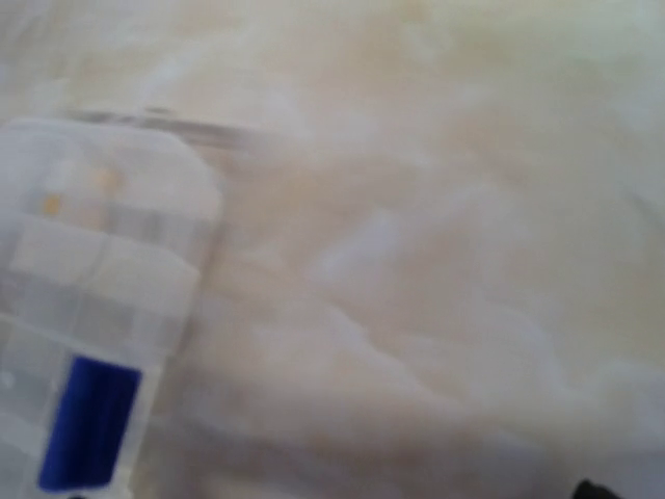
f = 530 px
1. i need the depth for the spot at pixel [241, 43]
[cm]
14.9 cm
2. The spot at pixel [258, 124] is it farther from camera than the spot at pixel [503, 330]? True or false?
true
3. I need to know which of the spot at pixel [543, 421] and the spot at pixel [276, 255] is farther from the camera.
the spot at pixel [276, 255]
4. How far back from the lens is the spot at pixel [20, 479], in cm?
12.0 cm
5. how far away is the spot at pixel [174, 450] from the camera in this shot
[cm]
11.5 cm
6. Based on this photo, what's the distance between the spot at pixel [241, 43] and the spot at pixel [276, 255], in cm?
6.8 cm
